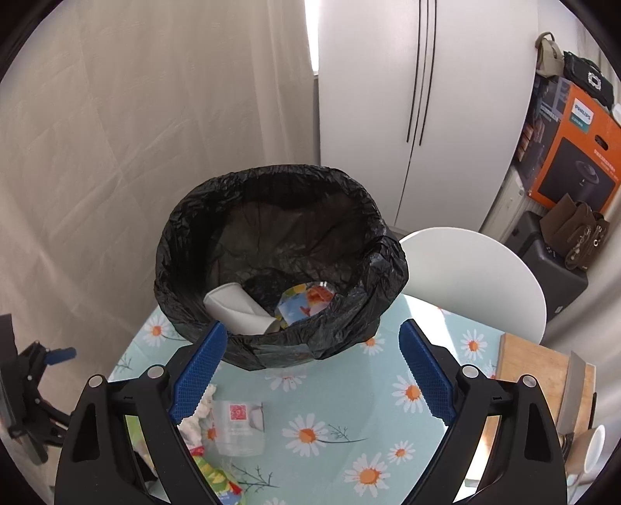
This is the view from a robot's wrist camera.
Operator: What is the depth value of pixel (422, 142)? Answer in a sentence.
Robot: The camera is 0.945 m from pixel (422, 142).
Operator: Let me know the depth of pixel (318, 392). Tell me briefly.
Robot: 0.290 m from the camera.
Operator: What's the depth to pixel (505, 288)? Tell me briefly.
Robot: 0.329 m from the camera.
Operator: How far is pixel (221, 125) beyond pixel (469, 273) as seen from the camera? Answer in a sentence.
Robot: It's 0.230 m deeper.
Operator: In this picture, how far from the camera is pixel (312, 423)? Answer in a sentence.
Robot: The depth is 0.261 m.
